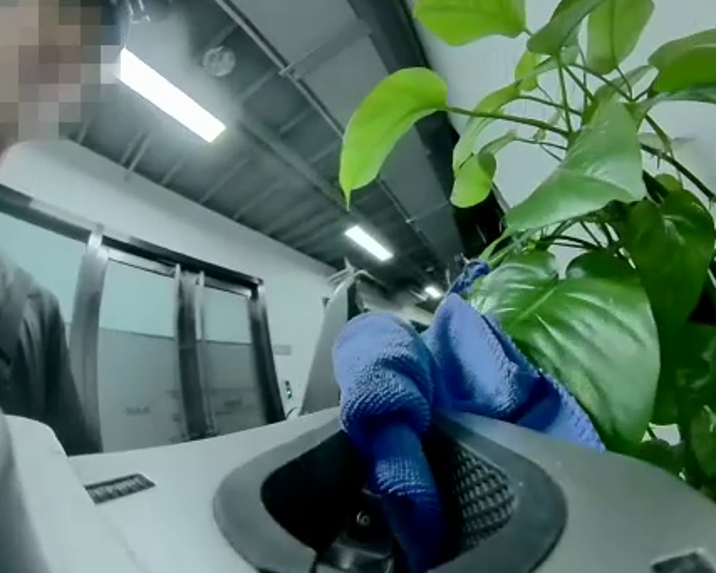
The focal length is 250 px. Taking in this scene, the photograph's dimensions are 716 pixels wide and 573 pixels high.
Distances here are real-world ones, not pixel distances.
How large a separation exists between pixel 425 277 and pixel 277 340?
3.132m

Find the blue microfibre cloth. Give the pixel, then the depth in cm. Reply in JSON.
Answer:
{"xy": [420, 364], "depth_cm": 8.7}

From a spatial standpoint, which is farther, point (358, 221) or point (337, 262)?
point (337, 262)

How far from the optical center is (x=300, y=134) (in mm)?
2261

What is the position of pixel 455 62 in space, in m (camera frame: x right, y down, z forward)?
(0.587, -1.472, 1.244)

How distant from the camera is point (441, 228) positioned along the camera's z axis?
3.938m

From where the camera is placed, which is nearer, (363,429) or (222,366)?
(363,429)

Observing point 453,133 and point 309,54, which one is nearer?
point 309,54

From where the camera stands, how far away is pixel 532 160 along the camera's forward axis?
40.84 inches

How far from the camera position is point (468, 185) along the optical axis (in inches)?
11.96

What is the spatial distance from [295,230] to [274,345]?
1653 millimetres

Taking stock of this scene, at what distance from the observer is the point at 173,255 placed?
2.230 m

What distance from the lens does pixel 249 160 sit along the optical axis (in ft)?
7.844

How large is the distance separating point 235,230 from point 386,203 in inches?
80.97

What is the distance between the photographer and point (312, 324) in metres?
3.704

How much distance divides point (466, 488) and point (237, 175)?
10.078ft

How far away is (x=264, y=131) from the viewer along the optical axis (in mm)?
2060

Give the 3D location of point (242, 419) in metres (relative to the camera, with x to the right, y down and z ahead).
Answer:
(-1.146, 1.284, 2.266)
